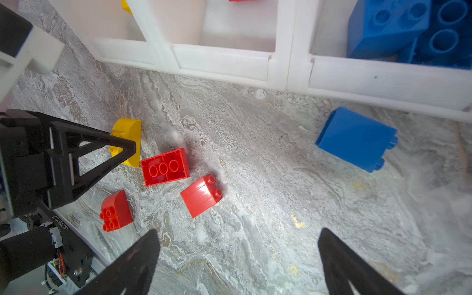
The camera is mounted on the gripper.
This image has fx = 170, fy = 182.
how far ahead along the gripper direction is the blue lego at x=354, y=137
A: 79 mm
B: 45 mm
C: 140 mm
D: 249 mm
B
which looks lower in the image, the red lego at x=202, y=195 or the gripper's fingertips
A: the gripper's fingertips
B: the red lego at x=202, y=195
A
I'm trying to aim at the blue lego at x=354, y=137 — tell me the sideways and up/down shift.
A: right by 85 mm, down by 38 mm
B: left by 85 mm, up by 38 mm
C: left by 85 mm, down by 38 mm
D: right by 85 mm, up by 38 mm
D
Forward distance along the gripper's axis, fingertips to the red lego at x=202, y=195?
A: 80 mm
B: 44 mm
A
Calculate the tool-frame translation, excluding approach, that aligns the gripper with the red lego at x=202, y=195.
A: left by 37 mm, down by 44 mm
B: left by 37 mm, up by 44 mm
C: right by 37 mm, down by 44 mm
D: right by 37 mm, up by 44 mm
A
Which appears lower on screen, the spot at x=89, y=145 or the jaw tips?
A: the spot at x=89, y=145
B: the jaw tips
B
